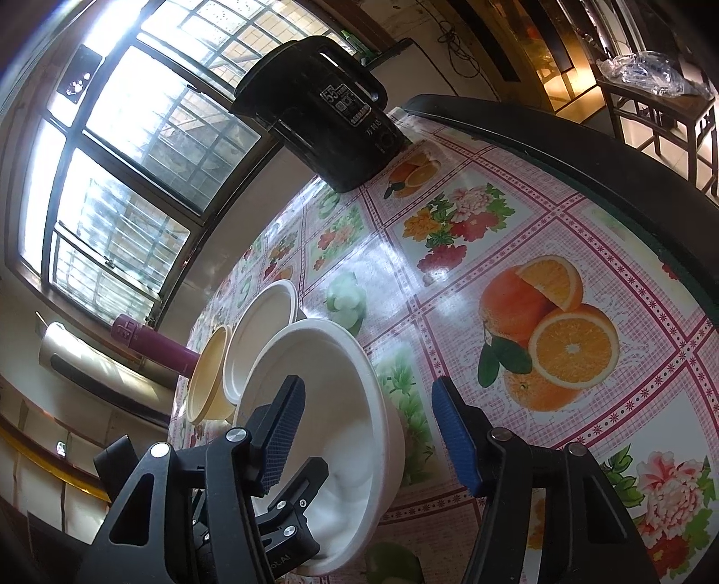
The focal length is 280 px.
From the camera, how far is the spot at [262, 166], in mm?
1082
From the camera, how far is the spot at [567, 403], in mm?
101
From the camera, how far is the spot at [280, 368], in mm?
201
